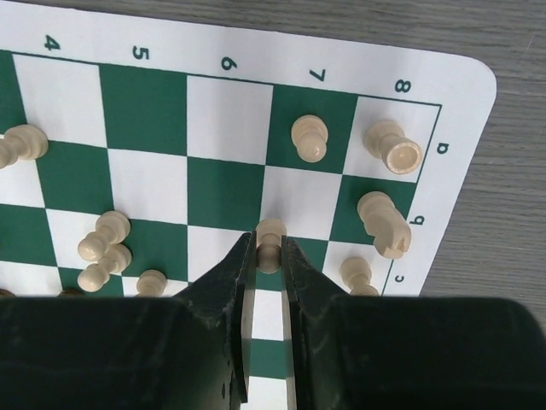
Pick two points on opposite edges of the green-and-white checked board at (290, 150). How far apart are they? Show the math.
Real size ≈ 19.8 cm
Edges: (50, 148), (473, 153)
Size in pixels = √((473 - 50)² + (153 - 148)²) = 423 px
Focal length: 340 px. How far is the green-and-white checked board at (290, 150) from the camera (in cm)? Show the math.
Depth = focal length × real size / size in pixels = 340 × 19.8 / 423 = 15.9 cm
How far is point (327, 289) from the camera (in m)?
0.087
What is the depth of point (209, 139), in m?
0.153
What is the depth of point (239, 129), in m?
0.151
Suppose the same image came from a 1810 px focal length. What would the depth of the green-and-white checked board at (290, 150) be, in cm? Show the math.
Depth = focal length × real size / size in pixels = 1810 × 19.8 / 423 = 84.7 cm
